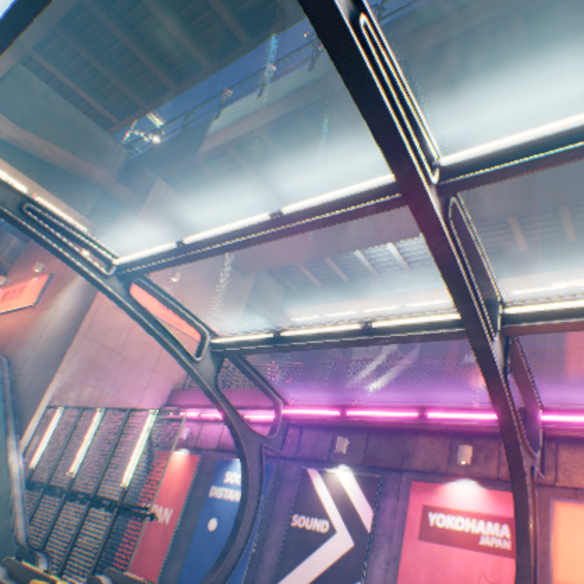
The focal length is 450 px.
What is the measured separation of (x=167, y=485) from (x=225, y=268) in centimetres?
1040

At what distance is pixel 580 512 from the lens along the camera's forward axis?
7.62 m

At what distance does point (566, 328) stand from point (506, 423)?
1.85 metres

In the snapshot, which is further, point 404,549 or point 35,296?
point 35,296

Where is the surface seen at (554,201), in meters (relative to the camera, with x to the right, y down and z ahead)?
(8.33, -2.84, 13.61)

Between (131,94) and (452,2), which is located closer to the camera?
(452,2)

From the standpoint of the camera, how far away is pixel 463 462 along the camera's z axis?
964 cm

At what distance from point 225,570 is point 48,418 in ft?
27.7

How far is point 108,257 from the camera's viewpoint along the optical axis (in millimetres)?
9859

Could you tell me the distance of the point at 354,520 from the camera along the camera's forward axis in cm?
1062

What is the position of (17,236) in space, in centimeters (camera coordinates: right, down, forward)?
(-1702, -320, 3133)

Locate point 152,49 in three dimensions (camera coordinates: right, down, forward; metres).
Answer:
(-4.29, -7.62, 16.10)

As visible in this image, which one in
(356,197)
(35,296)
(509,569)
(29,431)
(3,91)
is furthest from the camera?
(35,296)

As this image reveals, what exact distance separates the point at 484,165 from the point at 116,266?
300 inches

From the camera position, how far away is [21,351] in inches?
763

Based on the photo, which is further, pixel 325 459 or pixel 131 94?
pixel 131 94

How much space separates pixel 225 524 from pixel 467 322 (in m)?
10.7

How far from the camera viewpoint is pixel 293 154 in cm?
1787

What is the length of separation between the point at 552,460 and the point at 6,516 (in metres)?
13.6

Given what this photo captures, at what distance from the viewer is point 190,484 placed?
1510 cm

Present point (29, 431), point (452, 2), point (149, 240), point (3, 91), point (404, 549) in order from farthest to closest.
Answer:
point (149, 240)
point (3, 91)
point (29, 431)
point (452, 2)
point (404, 549)

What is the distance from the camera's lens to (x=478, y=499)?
904cm

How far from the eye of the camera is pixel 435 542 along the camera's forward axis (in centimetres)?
911
